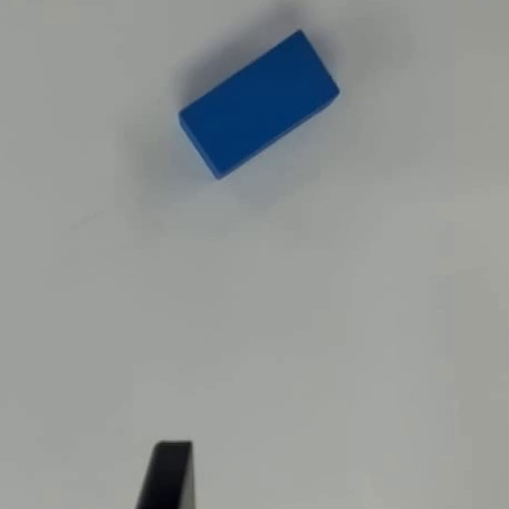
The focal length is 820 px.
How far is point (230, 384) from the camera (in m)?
0.376
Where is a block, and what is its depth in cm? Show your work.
Position in the image: (275, 94)
Endpoints: (196, 147), (320, 62)
Size in the image = sqrt((320 - 196)**2 + (147 - 62)**2) = 150 px
True size ~ 6.2 cm
Distance from the camera = focal length * true size / size in the image = 820 * 6.2 / 150 = 33.9 cm
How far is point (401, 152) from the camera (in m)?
0.368
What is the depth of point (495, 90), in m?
0.368
